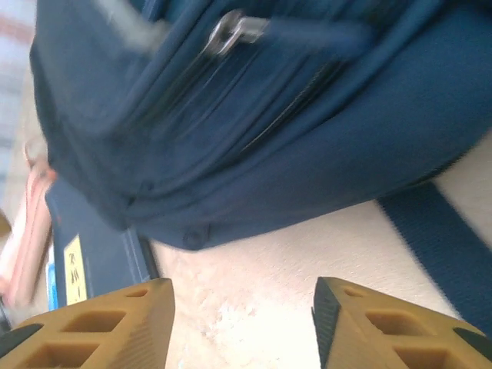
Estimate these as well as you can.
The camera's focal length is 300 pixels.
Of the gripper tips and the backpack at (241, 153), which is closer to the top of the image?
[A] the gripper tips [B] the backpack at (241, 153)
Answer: [B] the backpack at (241, 153)
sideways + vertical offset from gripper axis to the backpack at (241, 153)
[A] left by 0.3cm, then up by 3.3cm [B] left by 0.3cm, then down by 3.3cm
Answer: [A] left by 0.3cm, then up by 3.3cm
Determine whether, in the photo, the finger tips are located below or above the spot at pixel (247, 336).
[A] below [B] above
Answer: [B] above
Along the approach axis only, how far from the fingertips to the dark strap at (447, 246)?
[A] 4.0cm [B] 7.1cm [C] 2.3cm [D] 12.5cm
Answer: [C] 2.3cm
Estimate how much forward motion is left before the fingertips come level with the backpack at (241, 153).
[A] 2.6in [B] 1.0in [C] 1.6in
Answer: [C] 1.6in
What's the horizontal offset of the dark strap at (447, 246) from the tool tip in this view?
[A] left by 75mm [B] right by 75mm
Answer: [B] right by 75mm
